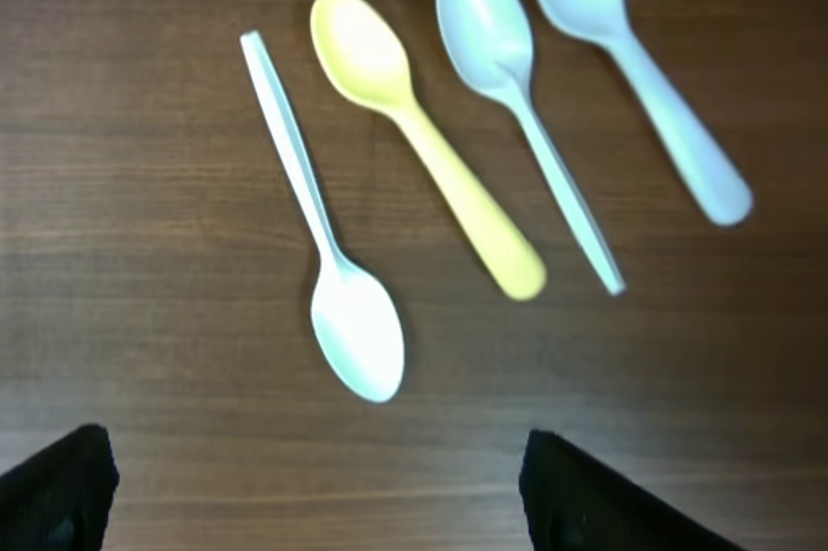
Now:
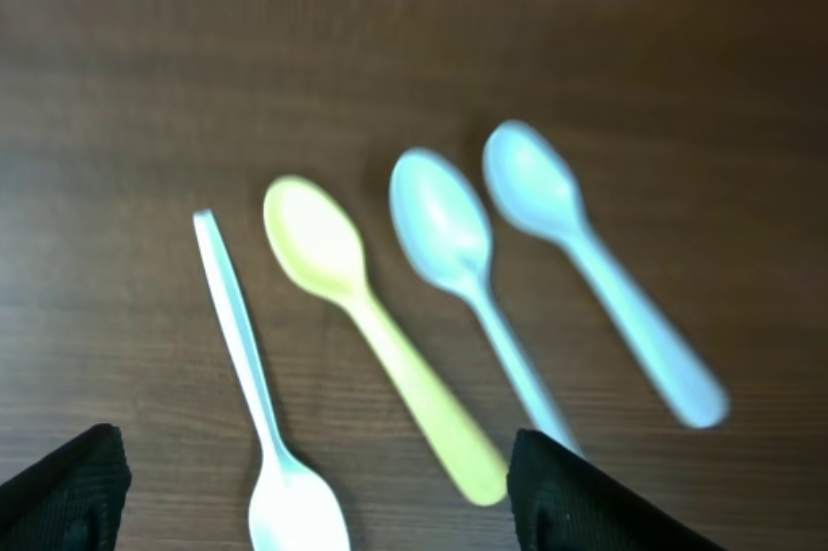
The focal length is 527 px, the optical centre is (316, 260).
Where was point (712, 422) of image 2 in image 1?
[735, 220]
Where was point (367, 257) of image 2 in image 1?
[413, 70]
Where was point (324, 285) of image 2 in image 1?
[373, 98]
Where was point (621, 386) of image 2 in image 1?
[653, 190]
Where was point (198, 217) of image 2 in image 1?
[245, 38]
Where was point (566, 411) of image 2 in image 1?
[600, 214]
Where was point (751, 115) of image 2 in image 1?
out of view
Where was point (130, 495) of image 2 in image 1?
[203, 302]
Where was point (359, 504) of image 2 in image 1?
[409, 303]
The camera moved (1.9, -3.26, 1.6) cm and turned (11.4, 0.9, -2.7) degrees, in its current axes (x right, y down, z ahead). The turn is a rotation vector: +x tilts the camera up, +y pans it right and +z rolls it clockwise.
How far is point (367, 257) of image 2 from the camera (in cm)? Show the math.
Same point in image 1: (413, 70)
Lens distortion: small
Without the rotation = (413, 70) rotated by (-11.4, -0.9, 2.7) degrees = (406, 187)
Disparity in y = 187 − 257 = -70 px
Pixels from centre = 187 − 260 = -73 px
Depth = (focal length × move down − pixels from centre × move ahead) ÷ disparity = (527 × (-3.26) − (-73) × 1.6) ÷ (-70) = (-1718.02 − (-116.8)) ÷ (-70) = -1601.22 ÷ (-70) = 22.9 cm
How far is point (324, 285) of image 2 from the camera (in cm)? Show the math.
Same point in image 1: (373, 98)
Lens distortion: small
Without the rotation = (373, 98) rotated by (-11.4, -0.9, 2.7) degrees = (367, 210)
Disparity in y = 210 − 285 = -75 px
Pixels from centre = 210 − 260 = -50 px
Depth = (focal length × move down − pixels from centre × move ahead) ÷ disparity = (527 × (-3.26) − (-50) × 1.6) ÷ (-75) = (-1718.02 − (-80)) ÷ (-75) = -1638.02 ÷ (-75) = 21.8 cm
